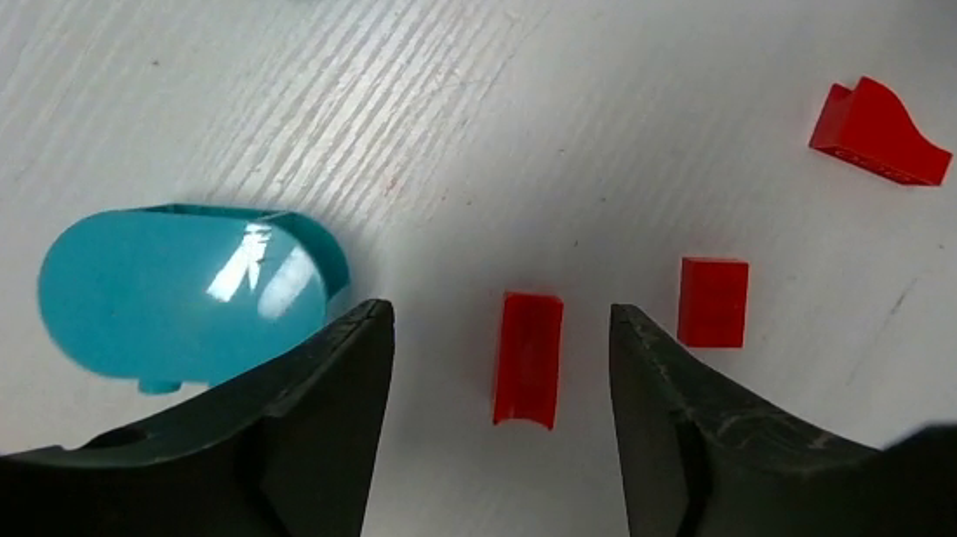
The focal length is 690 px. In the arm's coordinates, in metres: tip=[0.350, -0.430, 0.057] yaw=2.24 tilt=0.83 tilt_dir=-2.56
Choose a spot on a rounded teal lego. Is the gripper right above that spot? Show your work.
Rounded teal lego: at (171, 294)
Spot straight below the gripper: (491, 292)
Offset right in the image ≈ -0.072 m
Offset up in the image ≈ 0.004 m
Image right, in the arm's axes = (cos(yaw), sin(yaw)) = (cos(2.24), sin(2.24)) = (-0.620, 0.784)
Image up, in the arm's axes = (-sin(yaw), cos(yaw)) = (-0.784, -0.620)
Move = offset right · image right + offset up · image up = -0.072 · (-0.620, 0.784) + 0.004 · (-0.784, -0.620) = (0.042, -0.059) m
Goal = tip + move = (0.350, -0.430) + (0.042, -0.059) = (0.392, -0.489) m
Distance to move = √(0.042² + (-0.059)²) = 0.072 m
Lined up (within 0.02 m)? 0.072 ≥ 0.02, so no
